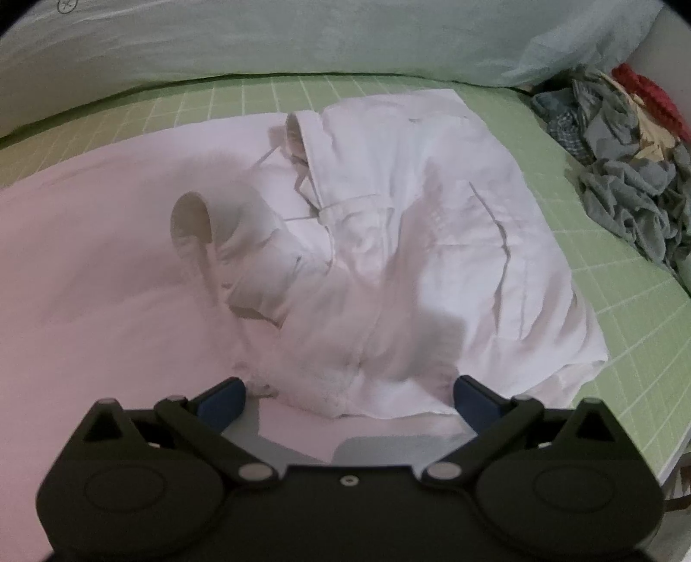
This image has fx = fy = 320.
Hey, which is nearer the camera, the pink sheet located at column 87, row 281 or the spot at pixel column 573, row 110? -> the pink sheet located at column 87, row 281
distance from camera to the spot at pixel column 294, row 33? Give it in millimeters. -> approximately 278 millimeters
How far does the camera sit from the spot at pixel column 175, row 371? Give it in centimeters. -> approximately 14.8 centimeters
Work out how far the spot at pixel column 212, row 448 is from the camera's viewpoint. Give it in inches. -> approximately 2.4 inches
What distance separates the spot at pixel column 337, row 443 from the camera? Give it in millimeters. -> approximately 147 millimeters
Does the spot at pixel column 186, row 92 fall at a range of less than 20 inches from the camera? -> yes
